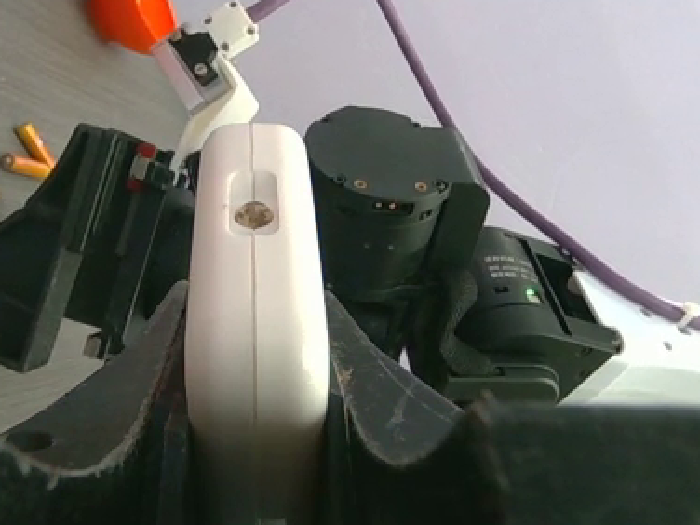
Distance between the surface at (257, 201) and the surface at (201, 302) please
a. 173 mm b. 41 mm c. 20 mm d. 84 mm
c
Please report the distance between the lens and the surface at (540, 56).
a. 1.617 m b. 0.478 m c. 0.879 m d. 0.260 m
c
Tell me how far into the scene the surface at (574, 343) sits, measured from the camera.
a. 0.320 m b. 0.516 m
a
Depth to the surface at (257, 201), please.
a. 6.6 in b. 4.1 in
b
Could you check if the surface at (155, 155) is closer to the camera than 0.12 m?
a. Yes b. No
b
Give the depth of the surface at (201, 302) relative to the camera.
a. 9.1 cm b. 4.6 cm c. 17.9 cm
a
